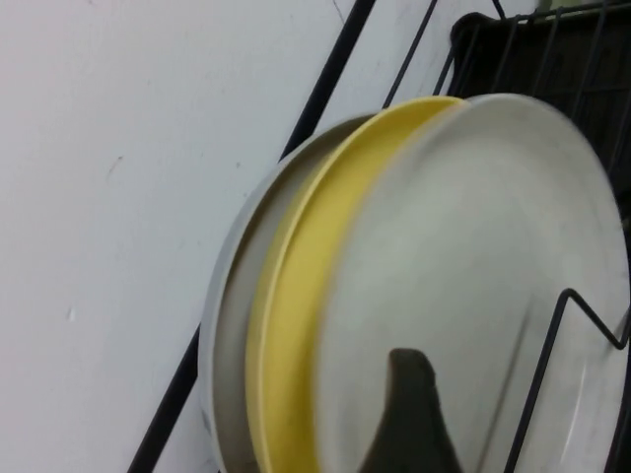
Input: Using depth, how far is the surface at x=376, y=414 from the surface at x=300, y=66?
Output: 19.0 cm
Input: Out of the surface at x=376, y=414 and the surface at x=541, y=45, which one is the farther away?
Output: the surface at x=541, y=45
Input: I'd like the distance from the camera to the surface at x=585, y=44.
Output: 39.9 cm
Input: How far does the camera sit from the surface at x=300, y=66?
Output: 31.8 cm
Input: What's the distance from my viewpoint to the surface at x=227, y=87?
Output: 28.6 cm
